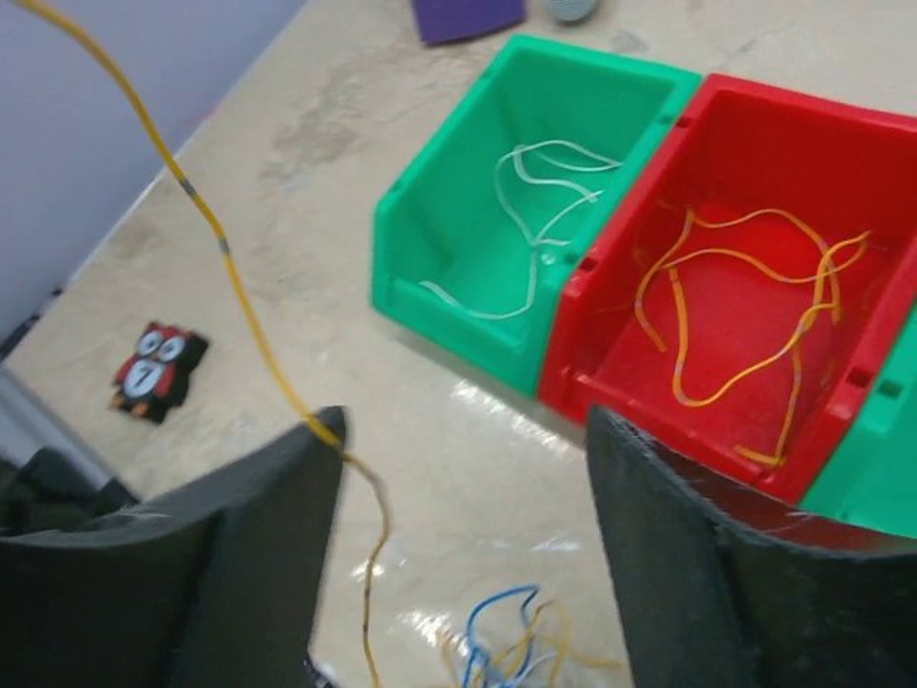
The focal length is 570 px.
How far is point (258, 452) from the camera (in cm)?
10.8
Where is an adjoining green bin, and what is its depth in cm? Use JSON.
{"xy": [456, 265], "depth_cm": 36.5}
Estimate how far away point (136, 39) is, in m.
0.517
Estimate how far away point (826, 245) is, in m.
0.297
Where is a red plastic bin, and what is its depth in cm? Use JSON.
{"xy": [752, 146], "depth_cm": 28.2}
